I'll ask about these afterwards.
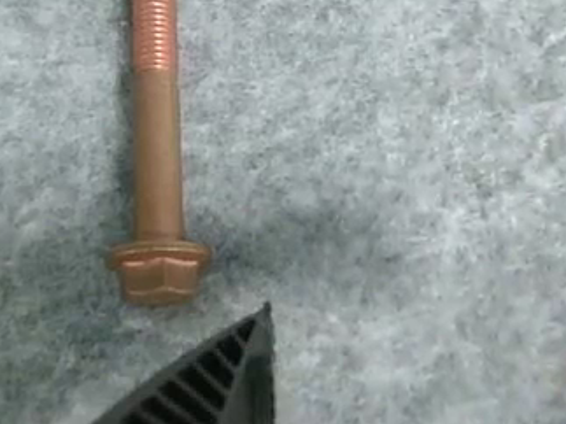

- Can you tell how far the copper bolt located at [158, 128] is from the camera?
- From where the picture was taken, the copper bolt located at [158, 128] is about 16.4 cm away.
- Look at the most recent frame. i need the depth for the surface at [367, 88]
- Judging by eye, the surface at [367, 88] is 17.9 cm from the camera.
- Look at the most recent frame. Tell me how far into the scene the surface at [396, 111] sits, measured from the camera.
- The distance between the camera and the surface at [396, 111] comes out to 17.8 cm.
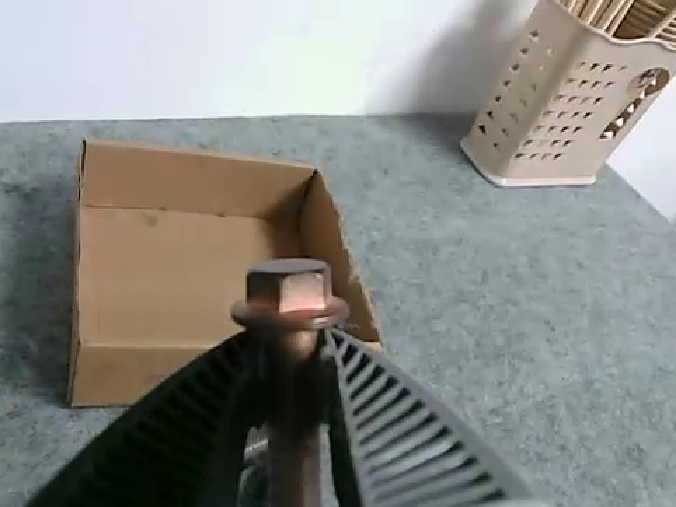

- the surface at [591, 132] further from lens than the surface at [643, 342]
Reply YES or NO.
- YES
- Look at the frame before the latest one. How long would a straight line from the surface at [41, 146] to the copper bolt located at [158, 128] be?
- The segment joining the surface at [41, 146] and the copper bolt located at [158, 128] has a length of 2.5 cm.
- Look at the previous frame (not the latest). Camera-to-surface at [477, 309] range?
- In camera coordinates, the surface at [477, 309] has a depth of 16.9 cm.
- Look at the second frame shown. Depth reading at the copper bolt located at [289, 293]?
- The depth of the copper bolt located at [289, 293] is 11.3 cm.
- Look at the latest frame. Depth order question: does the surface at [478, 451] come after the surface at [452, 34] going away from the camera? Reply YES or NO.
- NO
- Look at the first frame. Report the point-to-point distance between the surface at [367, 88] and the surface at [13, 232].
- The surface at [367, 88] and the surface at [13, 232] are 8.2 cm apart.
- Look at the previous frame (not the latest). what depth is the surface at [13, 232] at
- The surface at [13, 232] is at a depth of 16.3 cm.
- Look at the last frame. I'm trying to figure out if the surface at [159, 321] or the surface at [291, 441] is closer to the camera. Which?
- Comparing the surface at [159, 321] and the surface at [291, 441], the smaller distance from the camera belongs to the surface at [291, 441].
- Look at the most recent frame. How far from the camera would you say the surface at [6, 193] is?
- The surface at [6, 193] appears at a camera distance of 39.1 cm.
